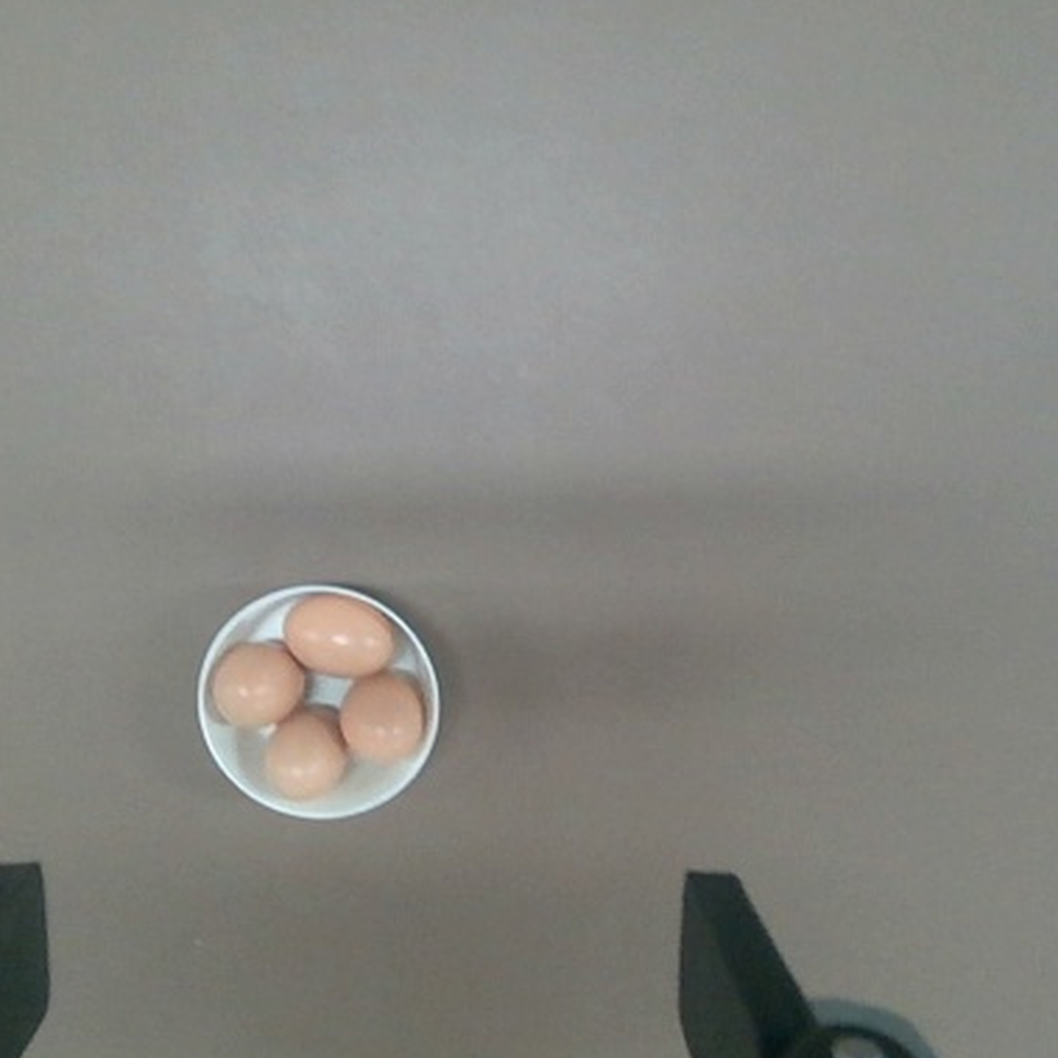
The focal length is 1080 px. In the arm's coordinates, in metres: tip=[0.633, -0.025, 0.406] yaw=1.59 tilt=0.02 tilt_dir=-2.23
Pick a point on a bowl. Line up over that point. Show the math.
Bowl: at (235, 749)
Spot straight below the gripper: (429, 536)
Offset right in the image ≈ -0.099 m
Offset up in the image ≈ -0.104 m
Image right, in the arm's axes = (cos(yaw), sin(yaw)) = (cos(1.59), sin(1.59)) = (-0.019, 1.000)
Image up, in the arm's axes = (-sin(yaw), cos(yaw)) = (-1.000, -0.019)
Move = offset right × image right + offset up × image up = -0.099 × (-0.019, 1.000) + (-0.104) × (-1.000, -0.019) = (0.106, -0.097) m
New position = tip + move = (0.633, -0.025) + (0.106, -0.097) = (0.739, -0.122) m
Length of the move = √(0.106² + (-0.097)²) = 0.144 m
Lined up before moving (within 0.02 m)? 0.144 ≥ 0.02, so no
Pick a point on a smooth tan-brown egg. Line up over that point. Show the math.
Smooth tan-brown egg: at (336, 632)
Spot straight below the gripper: (429, 536)
Offset right in the image ≈ -0.045 m
Offset up in the image ≈ -0.041 m
Image right, in the arm's axes = (cos(yaw), sin(yaw)) = (cos(1.59), sin(1.59)) = (-0.019, 1.000)
Image up, in the arm's axes = (-sin(yaw), cos(yaw)) = (-1.000, -0.019)
Move = offset right × image right + offset up × image up = -0.045 × (-0.019, 1.000) + (-0.041) × (-1.000, -0.019) = (0.042, -0.044) m
New position = tip + move = (0.633, -0.025) + (0.042, -0.044) = (0.675, -0.069) m
Length of the move = √(0.042² + (-0.044)²) = 0.061 m
Lined up before moving (within 0.02 m)? 0.061 ≥ 0.02, so no
